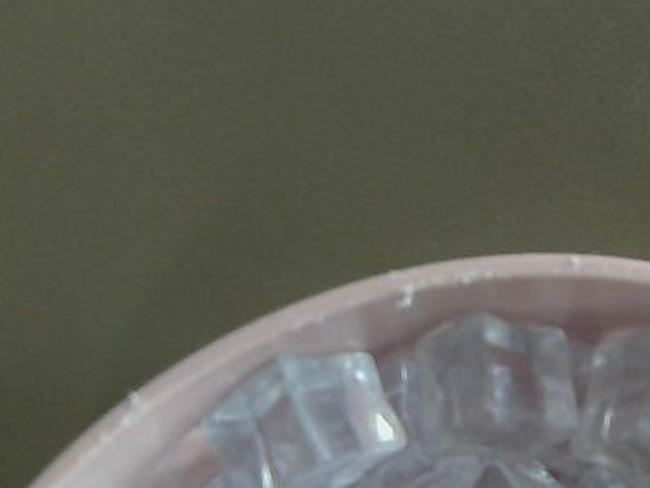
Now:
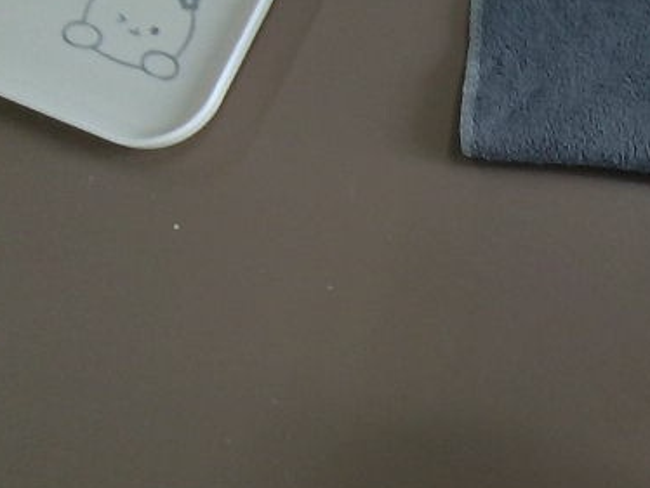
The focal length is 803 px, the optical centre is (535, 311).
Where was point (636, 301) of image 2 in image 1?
[191, 110]
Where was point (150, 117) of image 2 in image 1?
out of view
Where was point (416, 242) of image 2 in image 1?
out of view
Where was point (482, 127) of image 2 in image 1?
out of view
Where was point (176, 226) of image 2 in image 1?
out of view
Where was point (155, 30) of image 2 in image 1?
out of view
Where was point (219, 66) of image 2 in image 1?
out of view
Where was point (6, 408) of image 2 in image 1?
out of view
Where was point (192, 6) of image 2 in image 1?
out of view
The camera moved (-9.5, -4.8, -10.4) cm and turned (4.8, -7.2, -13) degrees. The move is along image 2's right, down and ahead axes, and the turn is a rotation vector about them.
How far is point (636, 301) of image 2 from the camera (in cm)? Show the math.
Same point in image 1: (191, 110)
Lens distortion: small
Corrected for the turn = (191, 110) rotated by (-4.8, 7.2, 13) degrees = (352, 130)
Disparity in x = 352 − 636 = -284 px
Pixels from centre = 352 − 535 = -183 px
Depth = (focal length × move right − pixels from centre × move ahead) / disparity = (803 × (-9.5) − (-183) × (-10.4)) / (-284) = (-7628.5 − 1903.2) / (-284) = -9531.7 / (-284) = 33.6 cm
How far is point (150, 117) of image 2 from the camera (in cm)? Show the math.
Same point in image 1: out of view, so can't triangulate
Estimated depth ≈ 35.7 cm
